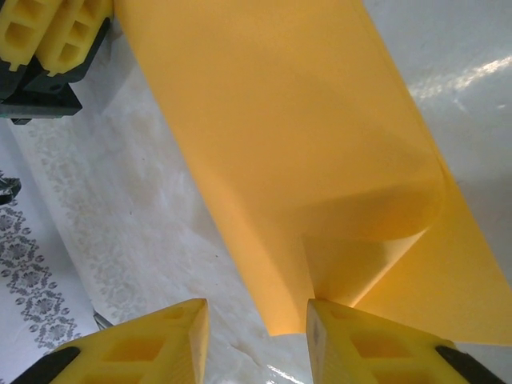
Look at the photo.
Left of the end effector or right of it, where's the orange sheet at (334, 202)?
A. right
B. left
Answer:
A
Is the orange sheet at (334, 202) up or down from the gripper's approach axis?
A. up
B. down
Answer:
A
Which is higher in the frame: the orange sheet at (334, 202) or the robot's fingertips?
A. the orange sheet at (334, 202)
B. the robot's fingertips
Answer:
A
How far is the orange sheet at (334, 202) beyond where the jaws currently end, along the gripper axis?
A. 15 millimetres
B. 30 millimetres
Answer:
A
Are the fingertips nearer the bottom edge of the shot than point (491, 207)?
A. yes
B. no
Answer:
A
